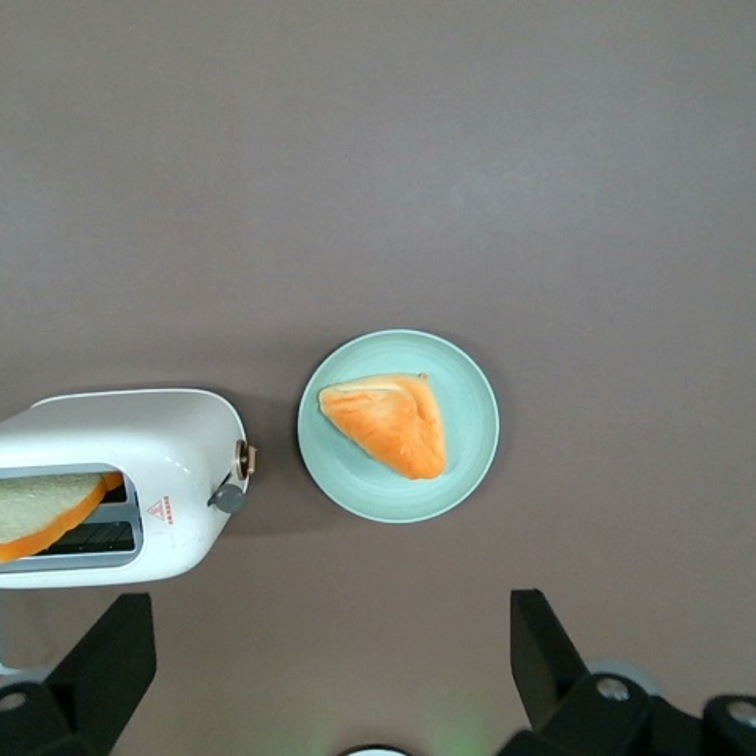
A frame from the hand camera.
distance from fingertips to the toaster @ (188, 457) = 14 in.
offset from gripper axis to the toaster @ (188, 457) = 6 in to the left, 2 in down.
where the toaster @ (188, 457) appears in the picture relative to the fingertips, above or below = Above.
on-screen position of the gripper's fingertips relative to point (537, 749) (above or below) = Above.
